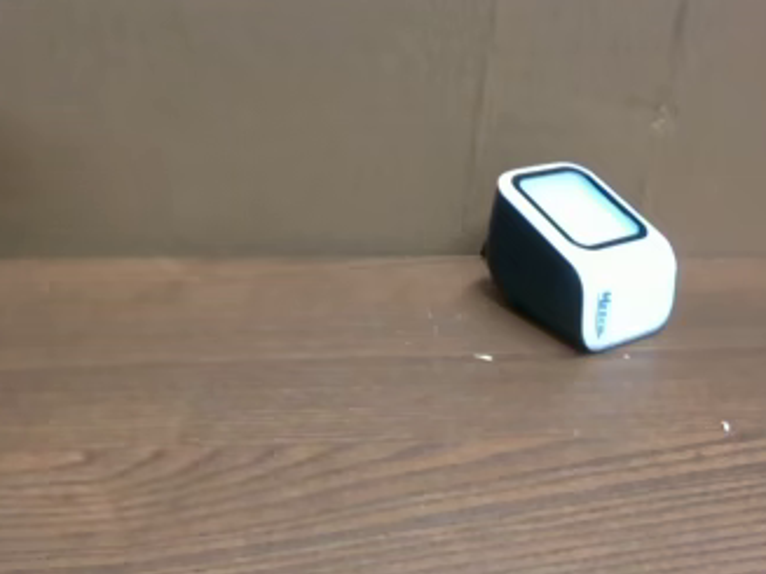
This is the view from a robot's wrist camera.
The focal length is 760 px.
* **more remote of the scanner @ (584,258) and the brown backboard @ (186,94):** brown backboard
* **width of the scanner @ (584,258) (centimetres):** 14.4
